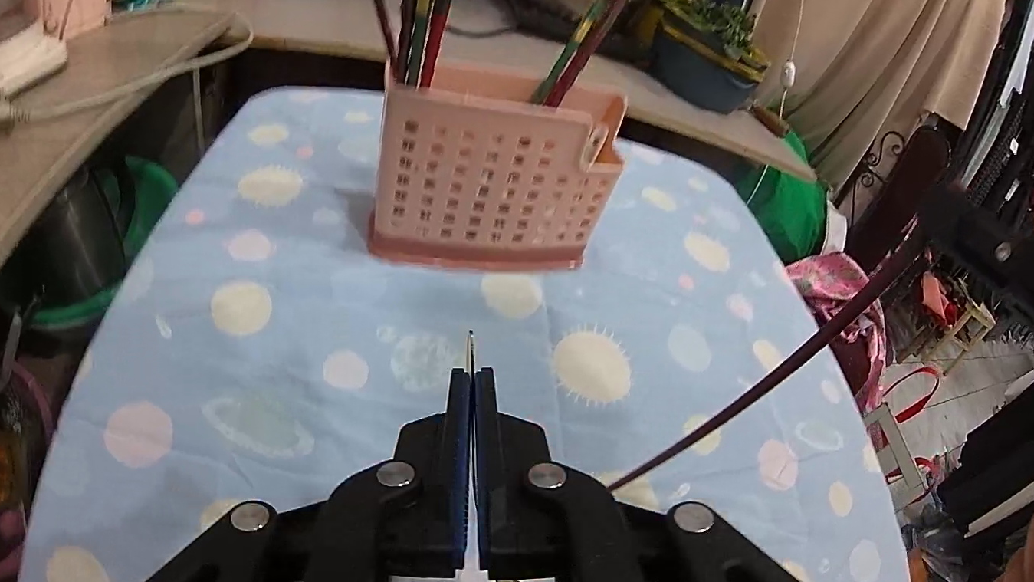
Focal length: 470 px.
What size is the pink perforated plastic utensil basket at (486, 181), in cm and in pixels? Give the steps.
True size ≈ 15.7 cm
Opposite edges: (487, 268), (510, 71)
Size in pixels = √((510 − 487)² + (268 − 71)²) = 198 px
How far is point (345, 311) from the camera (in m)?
0.32
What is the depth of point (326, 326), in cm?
31.1
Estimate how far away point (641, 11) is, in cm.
80.4
